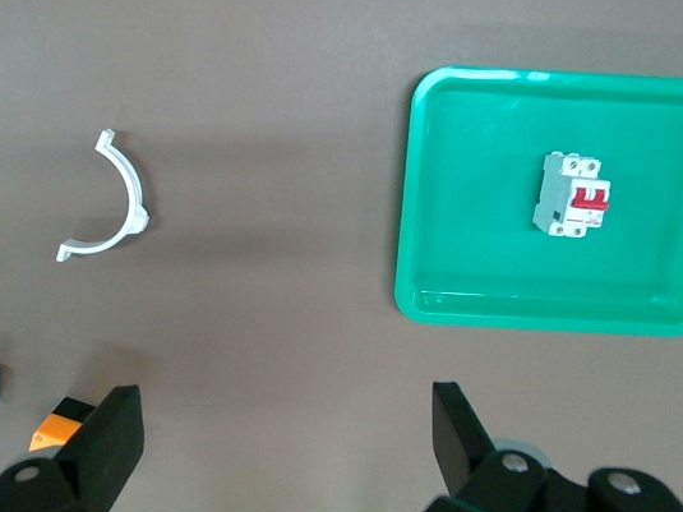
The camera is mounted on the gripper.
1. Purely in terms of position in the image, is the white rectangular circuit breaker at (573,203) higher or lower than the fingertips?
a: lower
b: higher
b: higher
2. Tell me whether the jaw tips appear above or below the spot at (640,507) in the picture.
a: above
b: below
a: above
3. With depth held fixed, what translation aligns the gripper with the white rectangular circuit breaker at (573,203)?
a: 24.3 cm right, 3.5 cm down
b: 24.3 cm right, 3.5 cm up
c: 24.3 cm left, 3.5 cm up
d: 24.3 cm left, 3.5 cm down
b: 24.3 cm right, 3.5 cm up
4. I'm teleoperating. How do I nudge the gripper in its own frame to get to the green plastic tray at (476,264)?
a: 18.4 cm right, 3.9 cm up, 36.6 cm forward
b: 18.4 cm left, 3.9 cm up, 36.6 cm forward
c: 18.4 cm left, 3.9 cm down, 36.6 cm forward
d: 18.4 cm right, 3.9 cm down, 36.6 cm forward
d: 18.4 cm right, 3.9 cm down, 36.6 cm forward
